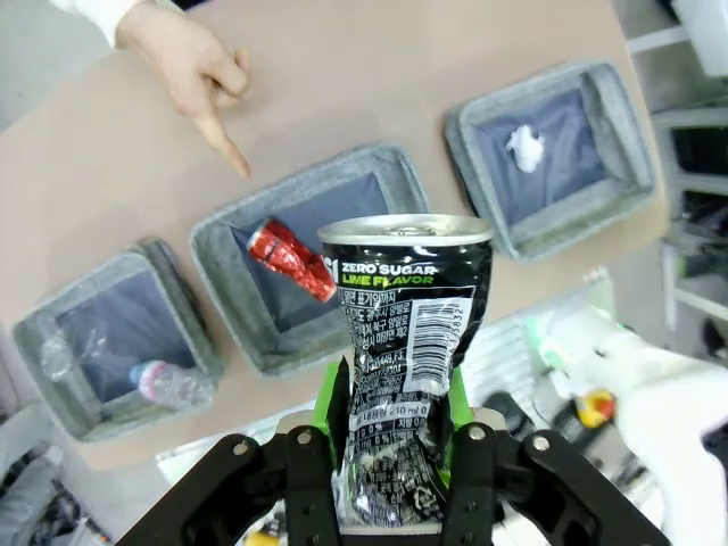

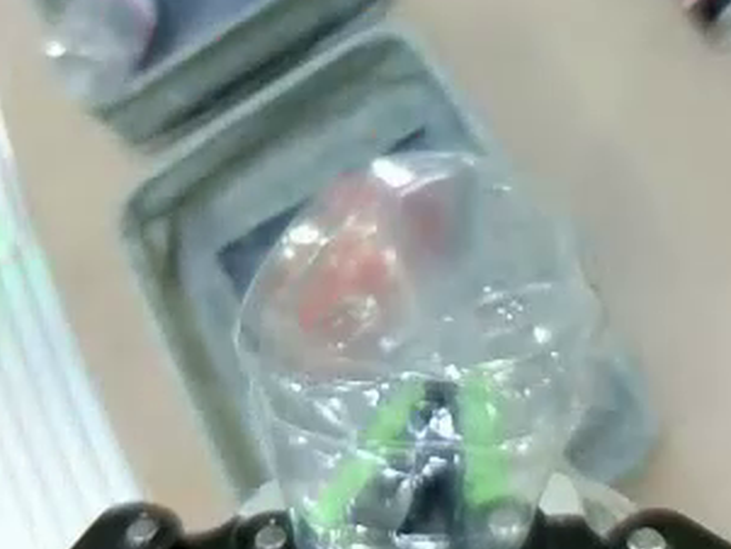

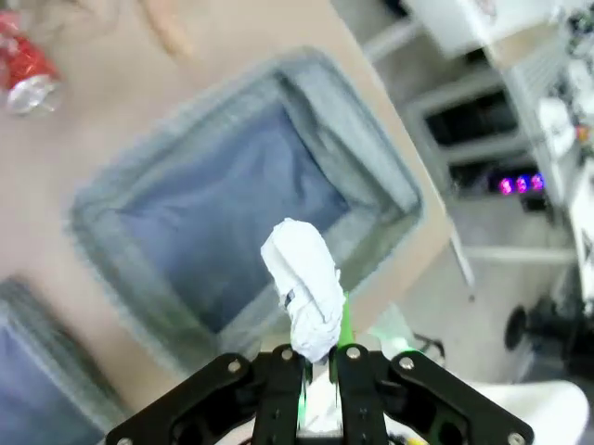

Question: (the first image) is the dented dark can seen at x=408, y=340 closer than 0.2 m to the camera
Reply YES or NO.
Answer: YES

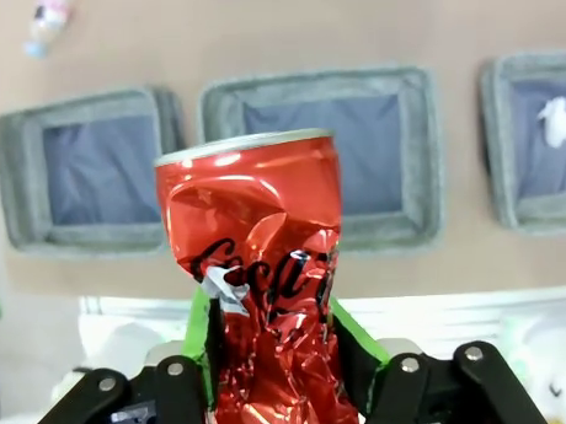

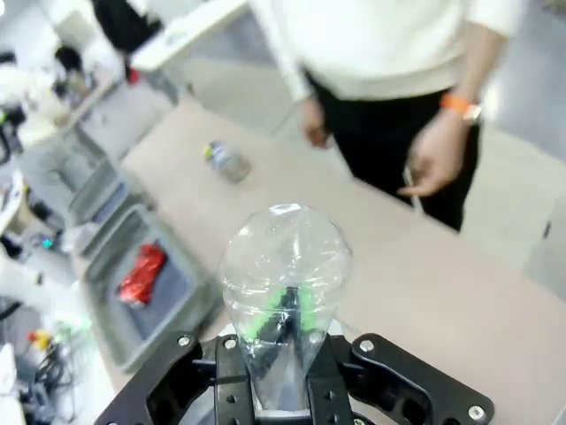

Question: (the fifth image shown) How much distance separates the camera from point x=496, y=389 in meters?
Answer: approx. 0.277 m

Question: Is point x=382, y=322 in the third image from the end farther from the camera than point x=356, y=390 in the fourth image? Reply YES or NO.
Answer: YES

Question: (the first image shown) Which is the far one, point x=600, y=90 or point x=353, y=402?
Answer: point x=600, y=90

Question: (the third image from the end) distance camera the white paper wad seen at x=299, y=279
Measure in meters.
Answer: approx. 0.114 m

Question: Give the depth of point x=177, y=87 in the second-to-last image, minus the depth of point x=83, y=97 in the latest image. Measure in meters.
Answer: -1.282 m

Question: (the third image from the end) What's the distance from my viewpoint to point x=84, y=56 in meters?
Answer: approx. 0.270 m

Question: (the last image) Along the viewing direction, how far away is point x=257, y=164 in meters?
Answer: approx. 0.650 m

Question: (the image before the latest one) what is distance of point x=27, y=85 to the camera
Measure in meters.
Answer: approx. 0.640 m

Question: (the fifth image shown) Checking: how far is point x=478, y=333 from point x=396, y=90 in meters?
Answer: approx. 0.379 m

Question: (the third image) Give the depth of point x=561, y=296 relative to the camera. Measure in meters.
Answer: approx. 2.172 m

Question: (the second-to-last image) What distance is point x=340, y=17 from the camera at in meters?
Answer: approx. 0.554 m

